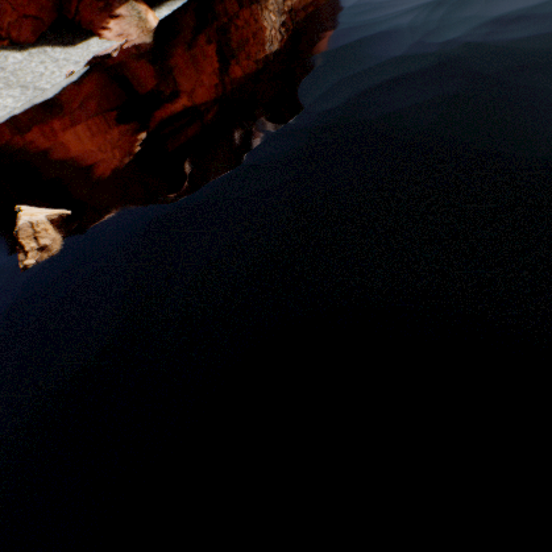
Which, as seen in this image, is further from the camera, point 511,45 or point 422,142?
point 511,45

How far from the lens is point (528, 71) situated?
11.1 meters

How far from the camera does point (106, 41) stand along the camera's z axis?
26395 mm

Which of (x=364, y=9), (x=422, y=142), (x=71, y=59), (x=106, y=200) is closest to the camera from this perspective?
(x=422, y=142)

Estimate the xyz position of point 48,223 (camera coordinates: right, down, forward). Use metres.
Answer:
(-7.38, -1.80, 13.82)

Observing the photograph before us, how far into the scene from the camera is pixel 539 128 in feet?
31.9

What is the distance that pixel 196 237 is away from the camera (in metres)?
11.5

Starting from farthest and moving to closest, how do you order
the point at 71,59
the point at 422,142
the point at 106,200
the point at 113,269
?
the point at 71,59
the point at 106,200
the point at 113,269
the point at 422,142

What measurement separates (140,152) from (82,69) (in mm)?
14269

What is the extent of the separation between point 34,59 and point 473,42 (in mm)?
26788

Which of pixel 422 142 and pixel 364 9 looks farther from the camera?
pixel 364 9

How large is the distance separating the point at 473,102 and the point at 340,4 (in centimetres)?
1134

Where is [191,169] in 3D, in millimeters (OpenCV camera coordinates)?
(-2801, -3627, 13802)

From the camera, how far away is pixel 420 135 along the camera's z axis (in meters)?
11.0

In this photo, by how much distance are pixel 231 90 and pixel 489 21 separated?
985 centimetres

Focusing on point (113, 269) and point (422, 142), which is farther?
point (113, 269)

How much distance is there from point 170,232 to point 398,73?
9089 millimetres

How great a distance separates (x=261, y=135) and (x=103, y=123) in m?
9.24

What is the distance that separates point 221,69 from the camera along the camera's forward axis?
1826 centimetres

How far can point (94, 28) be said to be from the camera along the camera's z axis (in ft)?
88.5

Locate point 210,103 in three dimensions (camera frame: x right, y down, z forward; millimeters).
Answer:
(-2669, -7069, 16449)

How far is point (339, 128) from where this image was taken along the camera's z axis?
1247 centimetres

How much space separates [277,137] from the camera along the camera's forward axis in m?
13.3
